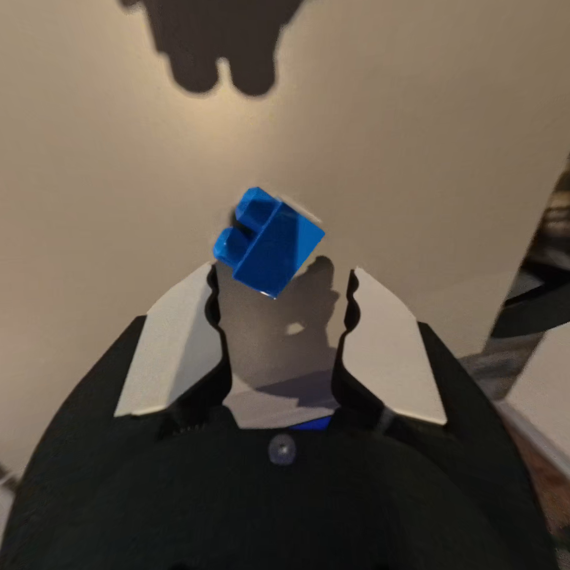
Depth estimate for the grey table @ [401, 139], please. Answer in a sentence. The distance from the camera to the grey table @ [401, 139] is 6.9in.
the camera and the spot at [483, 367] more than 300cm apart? Nope.
